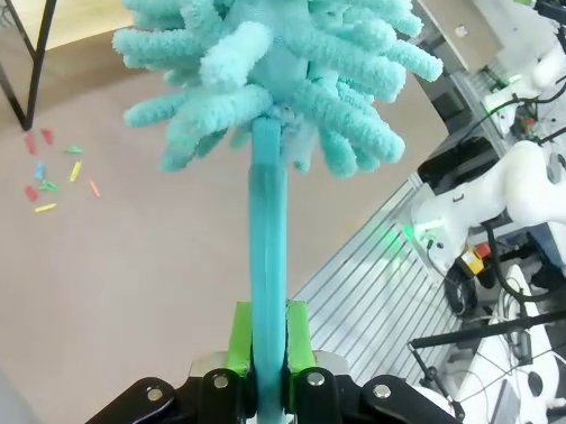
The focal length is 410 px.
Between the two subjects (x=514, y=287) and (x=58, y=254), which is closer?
(x=58, y=254)

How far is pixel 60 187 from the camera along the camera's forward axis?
0.473 meters

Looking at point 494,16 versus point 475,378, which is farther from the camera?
point 494,16

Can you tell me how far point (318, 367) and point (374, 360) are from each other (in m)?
0.853

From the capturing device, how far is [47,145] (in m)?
0.477

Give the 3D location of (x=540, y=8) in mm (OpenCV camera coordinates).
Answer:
(472, -373, 571)

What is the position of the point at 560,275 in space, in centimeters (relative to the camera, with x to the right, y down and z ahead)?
(179.9, 39.2, 218.2)

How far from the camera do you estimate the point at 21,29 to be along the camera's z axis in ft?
1.128

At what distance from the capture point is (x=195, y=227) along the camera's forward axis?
573 mm

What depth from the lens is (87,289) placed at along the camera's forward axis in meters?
0.455

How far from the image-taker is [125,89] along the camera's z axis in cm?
57.4

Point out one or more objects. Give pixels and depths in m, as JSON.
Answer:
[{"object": "broad grey-brown tabletop", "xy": [129, 285], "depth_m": 0.490}, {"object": "fluffy turquoise chenille duster", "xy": [270, 54], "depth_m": 0.090}]

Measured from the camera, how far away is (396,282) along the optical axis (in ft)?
3.325

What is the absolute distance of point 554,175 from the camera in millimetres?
2023

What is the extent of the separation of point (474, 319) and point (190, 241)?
3.113ft

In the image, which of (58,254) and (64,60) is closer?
(58,254)

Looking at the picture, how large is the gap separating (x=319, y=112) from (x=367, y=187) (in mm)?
751

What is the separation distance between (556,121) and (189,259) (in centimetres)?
256.3
